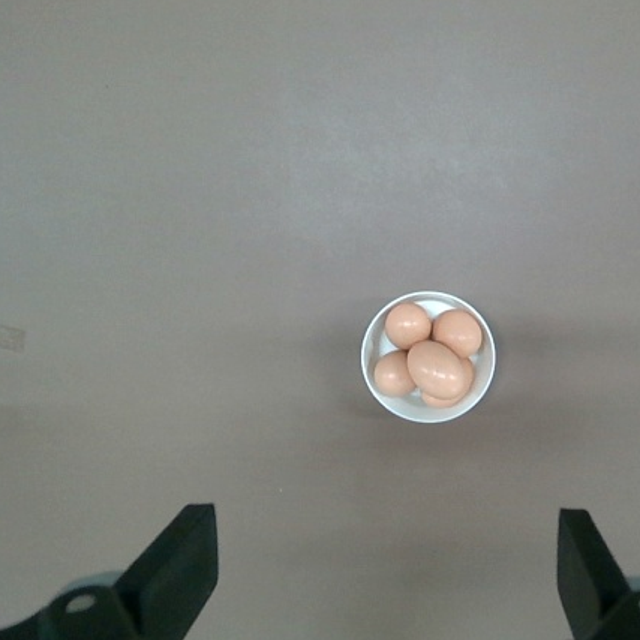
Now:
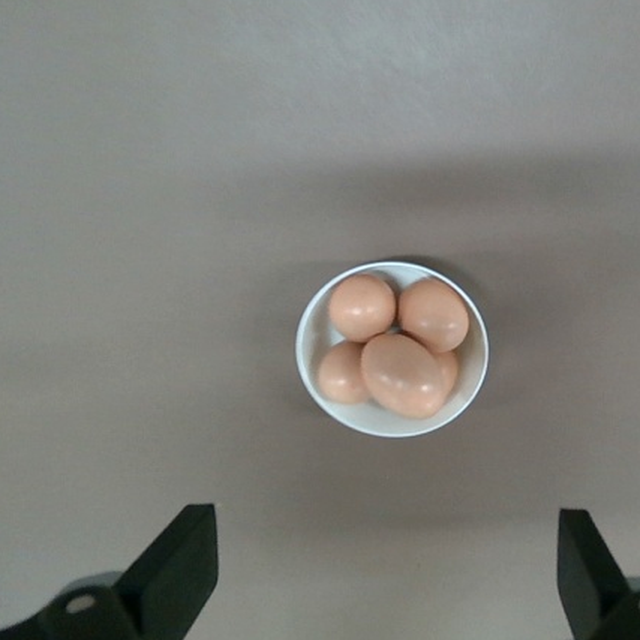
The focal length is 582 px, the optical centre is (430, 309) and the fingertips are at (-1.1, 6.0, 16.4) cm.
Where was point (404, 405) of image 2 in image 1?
[435, 392]
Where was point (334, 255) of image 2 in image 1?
[389, 292]
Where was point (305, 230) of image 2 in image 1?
[370, 273]
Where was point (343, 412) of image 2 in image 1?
[389, 402]
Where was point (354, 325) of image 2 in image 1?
[403, 334]
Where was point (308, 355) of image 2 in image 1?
[367, 359]
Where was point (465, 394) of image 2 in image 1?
[476, 392]
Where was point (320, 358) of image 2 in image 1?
[375, 363]
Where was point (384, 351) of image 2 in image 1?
[424, 351]
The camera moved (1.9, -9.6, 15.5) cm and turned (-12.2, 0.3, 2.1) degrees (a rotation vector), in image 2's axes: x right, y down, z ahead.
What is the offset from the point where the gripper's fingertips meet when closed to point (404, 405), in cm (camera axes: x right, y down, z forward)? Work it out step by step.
Same point in image 1: (435, 392)
Lens distortion: small
With the camera's turn undone = (435, 392) rotated by (12.2, -0.3, -2.1) degrees = (433, 267)
Parallax in y = 267 - 405 = -138 px
Pixels from centre = 267 - 309 = -42 px
Depth = (focal length * move down - pixels from centre * move ahead) / parallax = (582 * (-9.6) - (-42) * 15.5) / (-138) = (-5587.2 - (-651)) / (-138) = -4936.2 / (-138) = 35.8 cm
Right of the camera = (x - centre x) * depth / focal length = (404 - 430) * 35.8 / 582 = -1.6 cm
Down from the camera = (y - centre y) * depth / focal length = (405 - 309) * 35.8 / 582 = 5.9 cm
From the fingertips = (right, down, depth) - fingertips = (-1.6, 5.9, 35.8) - (-1.1, 6.0, 16.4) = (-0.5, -0.1, 19.4) cm
Would closing now pinch that exact spot? no
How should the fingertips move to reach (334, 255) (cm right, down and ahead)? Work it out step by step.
Same point in image 1: (389, 292)
Lens distortion: small
With the camera's turn undone = (389, 292) rotated by (12.2, -0.3, -2.1) degrees = (382, 167)
Parallax in y = 167 - 255 = -88 px
Pixels from centre = 167 - 309 = -142 px
Depth = (focal length * move down - pixels from centre * move ahead) / parallax = (582 * (-9.6) - (-142) * 15.5) / (-88) = (-5587.2 - (-2201)) / (-88) = -3386.2 / (-88) = 38.5 cm
Right of the camera = (x - centre x) * depth / focal length = (334 - 430) * 38.5 / 582 = -6.4 cm
Down from the camera = (y - centre y) * depth / focal length = (255 - 309) * 38.5 / 582 = -3.6 cm
From the fingertips = (right, down, depth) - fingertips = (-6.4, -3.6, 38.5) - (-1.1, 6.0, 16.4) = (-5.3, -9.6, 22.1) cm
Would closing now pinch that exact spot? no
